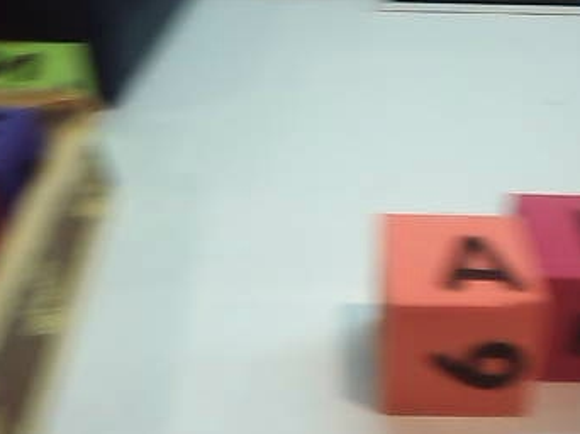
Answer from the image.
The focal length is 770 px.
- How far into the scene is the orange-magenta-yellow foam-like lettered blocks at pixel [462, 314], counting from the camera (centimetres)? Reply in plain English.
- Close to 23.4 cm.
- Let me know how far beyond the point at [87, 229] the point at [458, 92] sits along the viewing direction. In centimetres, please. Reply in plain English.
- Looks like 12.4 cm.
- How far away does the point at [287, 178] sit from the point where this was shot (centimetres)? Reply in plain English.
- It's 39.4 cm away.
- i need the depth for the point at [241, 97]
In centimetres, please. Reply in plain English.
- It's 47.3 cm away.
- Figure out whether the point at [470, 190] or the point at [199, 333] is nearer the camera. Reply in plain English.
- It's the point at [199, 333].
